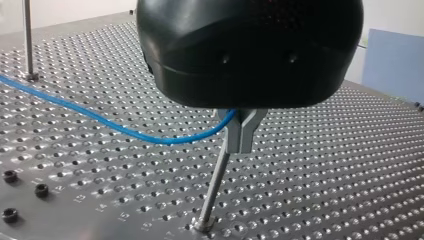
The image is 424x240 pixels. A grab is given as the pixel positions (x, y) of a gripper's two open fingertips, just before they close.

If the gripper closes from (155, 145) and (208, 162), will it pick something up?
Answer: Yes

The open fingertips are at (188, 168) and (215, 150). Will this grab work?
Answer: No

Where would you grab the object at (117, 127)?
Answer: [[148, 152], [161, 145]]

